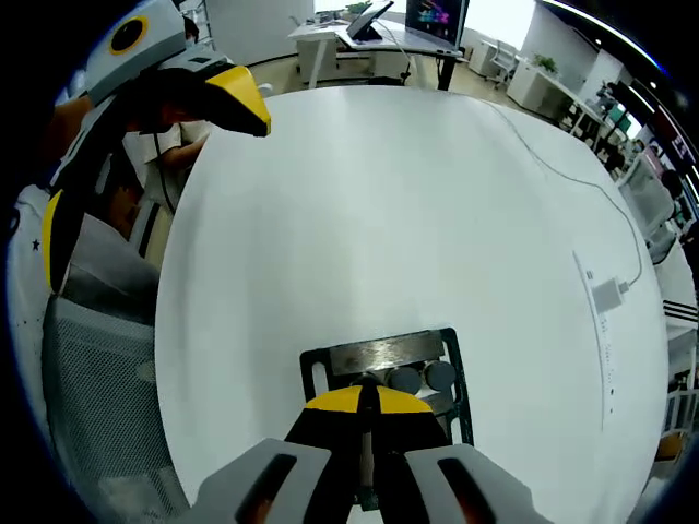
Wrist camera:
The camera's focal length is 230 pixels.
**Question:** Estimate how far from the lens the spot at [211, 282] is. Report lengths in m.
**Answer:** About 0.208 meters.

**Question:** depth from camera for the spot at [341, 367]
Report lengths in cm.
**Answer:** About 14.4 centimeters.

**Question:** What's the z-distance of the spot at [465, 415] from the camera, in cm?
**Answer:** About 16.7 centimeters.

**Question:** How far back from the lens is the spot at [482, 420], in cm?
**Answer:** About 16.8 centimeters.

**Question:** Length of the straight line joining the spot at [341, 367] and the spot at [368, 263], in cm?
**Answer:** About 10.8 centimeters.

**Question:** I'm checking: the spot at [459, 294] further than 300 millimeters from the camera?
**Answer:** Nope.

